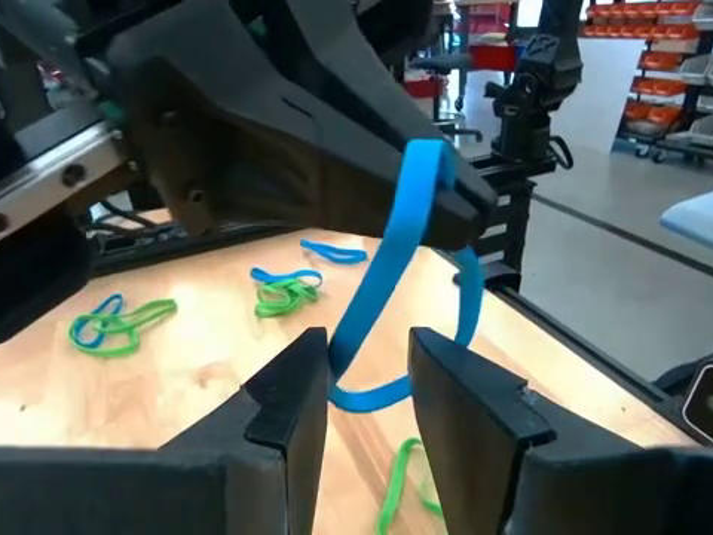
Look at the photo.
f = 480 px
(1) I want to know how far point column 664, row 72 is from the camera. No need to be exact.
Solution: The distance from the camera to point column 664, row 72 comes out to 3.1 m.
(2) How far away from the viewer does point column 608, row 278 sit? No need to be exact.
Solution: In camera coordinates, point column 608, row 278 has a depth of 1.9 m.
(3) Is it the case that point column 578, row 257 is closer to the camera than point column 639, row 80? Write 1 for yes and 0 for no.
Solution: 1
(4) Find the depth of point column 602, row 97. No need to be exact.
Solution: The camera is separated from point column 602, row 97 by 3.4 m.
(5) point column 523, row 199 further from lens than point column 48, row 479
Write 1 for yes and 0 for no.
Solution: 1
